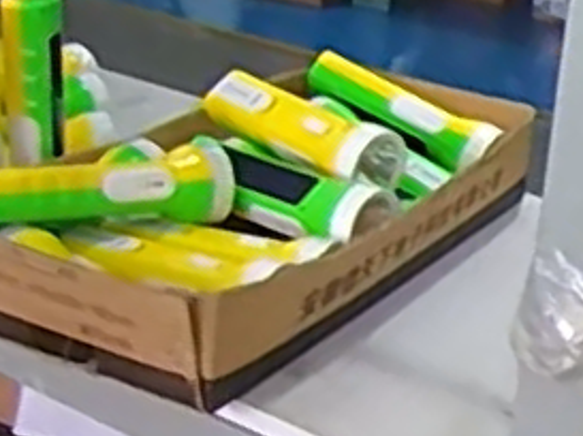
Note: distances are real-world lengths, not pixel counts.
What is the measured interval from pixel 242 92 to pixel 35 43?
16.3 cm

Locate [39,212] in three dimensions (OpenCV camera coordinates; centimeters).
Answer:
(-15.5, -0.3, 83.9)

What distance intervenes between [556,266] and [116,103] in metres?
0.756

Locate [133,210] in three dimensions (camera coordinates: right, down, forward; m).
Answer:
(-0.102, -0.005, 0.877)

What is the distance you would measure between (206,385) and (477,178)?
0.304m

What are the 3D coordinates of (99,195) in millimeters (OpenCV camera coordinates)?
(-120, -14, 849)

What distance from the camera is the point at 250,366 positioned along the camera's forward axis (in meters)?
0.754

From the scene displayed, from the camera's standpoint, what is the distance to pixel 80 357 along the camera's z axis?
2.532 feet

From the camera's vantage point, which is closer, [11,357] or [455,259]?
[11,357]

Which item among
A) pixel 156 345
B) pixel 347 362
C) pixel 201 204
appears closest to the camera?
pixel 156 345

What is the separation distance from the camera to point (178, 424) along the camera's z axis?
0.772 meters

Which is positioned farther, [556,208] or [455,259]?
[455,259]

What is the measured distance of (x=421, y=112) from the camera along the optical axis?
1.069 metres

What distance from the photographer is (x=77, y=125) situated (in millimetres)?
1058

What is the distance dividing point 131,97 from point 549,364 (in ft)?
2.698

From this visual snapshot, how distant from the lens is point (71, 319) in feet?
2.466

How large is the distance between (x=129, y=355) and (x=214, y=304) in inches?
2.28

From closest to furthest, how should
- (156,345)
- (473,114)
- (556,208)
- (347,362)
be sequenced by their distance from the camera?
1. (556,208)
2. (156,345)
3. (347,362)
4. (473,114)

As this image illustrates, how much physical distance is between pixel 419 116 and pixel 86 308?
0.412m

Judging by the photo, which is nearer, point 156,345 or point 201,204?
point 156,345

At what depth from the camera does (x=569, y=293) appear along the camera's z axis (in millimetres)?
530

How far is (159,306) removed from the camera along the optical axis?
707mm

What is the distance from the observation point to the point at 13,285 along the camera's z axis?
775 millimetres
